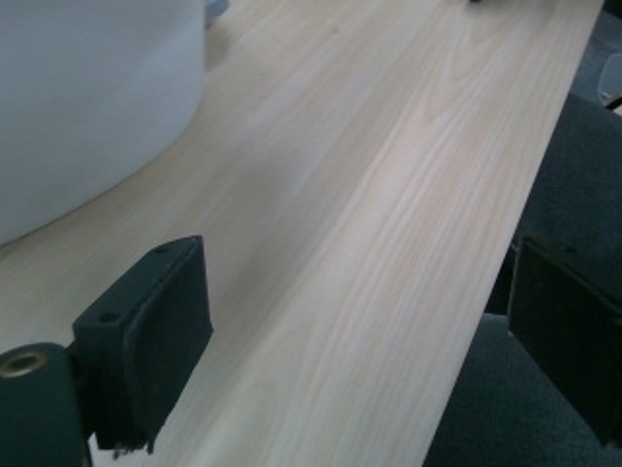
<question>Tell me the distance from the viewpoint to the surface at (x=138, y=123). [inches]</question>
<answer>7.0 inches.</answer>
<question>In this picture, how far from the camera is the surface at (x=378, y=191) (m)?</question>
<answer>0.223 metres.</answer>
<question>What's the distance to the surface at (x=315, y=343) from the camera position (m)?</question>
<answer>0.185 metres.</answer>
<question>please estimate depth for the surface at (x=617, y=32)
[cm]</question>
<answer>108.2 centimetres.</answer>
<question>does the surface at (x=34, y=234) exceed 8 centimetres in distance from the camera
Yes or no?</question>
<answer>Yes.</answer>
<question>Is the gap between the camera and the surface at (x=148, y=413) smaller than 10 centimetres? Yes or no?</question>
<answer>Yes.</answer>
